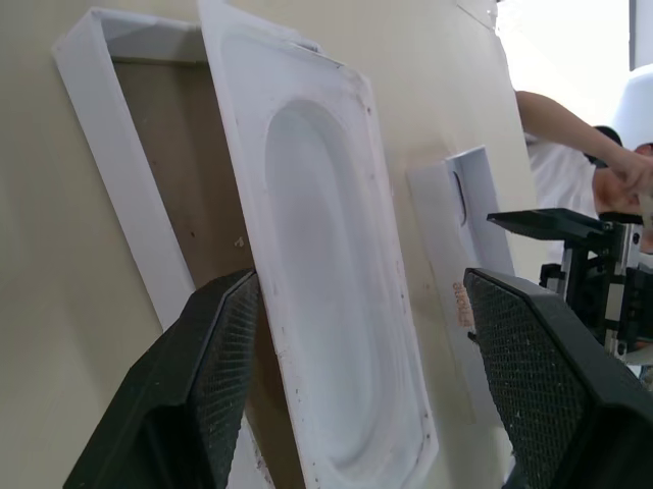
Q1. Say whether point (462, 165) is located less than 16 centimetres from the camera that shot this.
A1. Nope

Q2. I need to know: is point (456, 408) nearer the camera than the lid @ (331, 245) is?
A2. Nope

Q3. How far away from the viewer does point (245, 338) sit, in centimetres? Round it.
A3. Its depth is about 9 centimetres.

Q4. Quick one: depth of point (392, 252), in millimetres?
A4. 178 millimetres from the camera.

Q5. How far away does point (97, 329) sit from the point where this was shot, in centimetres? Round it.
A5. Point (97, 329) sits about 10 centimetres away.

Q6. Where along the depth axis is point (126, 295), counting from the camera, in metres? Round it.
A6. Its depth is about 0.11 metres.

